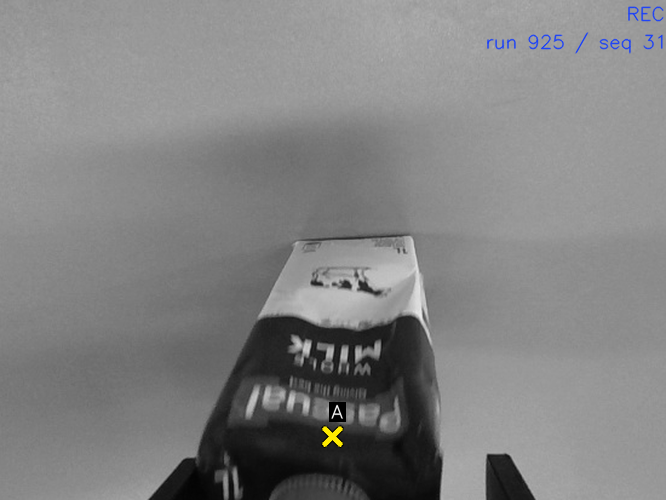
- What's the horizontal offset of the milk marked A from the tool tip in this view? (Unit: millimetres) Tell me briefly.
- It's 3 mm to the left.
